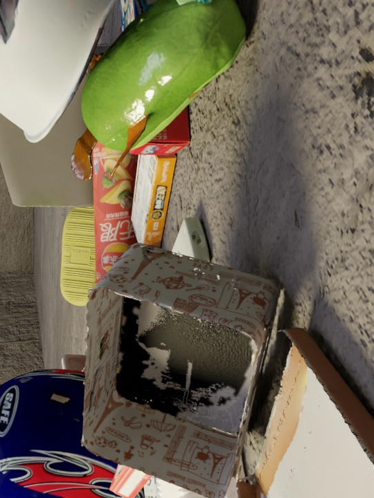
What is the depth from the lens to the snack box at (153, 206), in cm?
79.5
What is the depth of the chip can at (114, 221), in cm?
89.9
